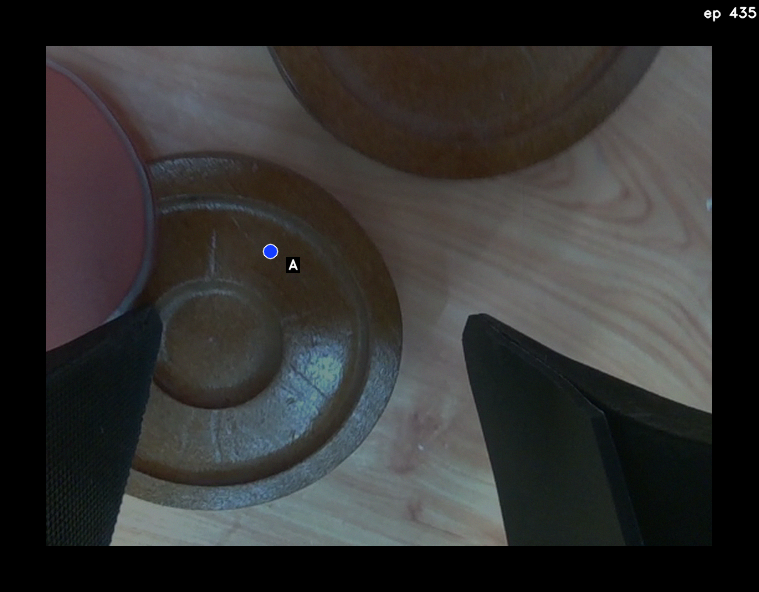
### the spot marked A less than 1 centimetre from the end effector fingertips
No.

